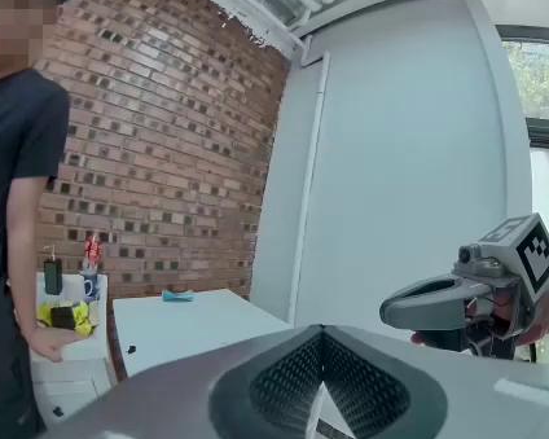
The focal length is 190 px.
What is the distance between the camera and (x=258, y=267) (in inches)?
51.32

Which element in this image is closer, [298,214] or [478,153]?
[478,153]

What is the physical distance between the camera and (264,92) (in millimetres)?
1281

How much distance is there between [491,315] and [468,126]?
0.838 meters

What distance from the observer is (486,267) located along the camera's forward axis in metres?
0.109

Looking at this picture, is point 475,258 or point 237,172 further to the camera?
point 237,172

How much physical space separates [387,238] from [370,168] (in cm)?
33.4

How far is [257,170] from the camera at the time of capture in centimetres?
131.5

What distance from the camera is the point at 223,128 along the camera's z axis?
3.713ft

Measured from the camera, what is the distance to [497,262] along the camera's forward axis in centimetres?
10.1

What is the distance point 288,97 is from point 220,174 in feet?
2.518

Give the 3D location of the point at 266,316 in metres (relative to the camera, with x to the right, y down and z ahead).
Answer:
(-0.051, 0.440, 0.843)

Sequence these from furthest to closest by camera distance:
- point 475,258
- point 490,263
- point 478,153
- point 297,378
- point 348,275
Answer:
point 348,275, point 478,153, point 475,258, point 490,263, point 297,378

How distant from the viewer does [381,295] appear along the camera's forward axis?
69.2 cm

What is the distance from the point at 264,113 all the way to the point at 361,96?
2.199ft

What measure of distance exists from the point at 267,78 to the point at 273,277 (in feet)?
4.512

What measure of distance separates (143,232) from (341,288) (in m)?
0.987

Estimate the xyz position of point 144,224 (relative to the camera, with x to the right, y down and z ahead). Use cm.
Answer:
(-63.7, 1.8, 91.5)

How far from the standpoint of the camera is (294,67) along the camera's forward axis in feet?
4.462

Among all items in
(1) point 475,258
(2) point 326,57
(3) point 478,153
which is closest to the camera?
(1) point 475,258

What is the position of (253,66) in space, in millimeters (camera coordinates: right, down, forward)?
(-191, -1041, 1190)

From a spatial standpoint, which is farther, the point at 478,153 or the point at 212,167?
the point at 212,167

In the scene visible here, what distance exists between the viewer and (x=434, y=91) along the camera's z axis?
0.608m
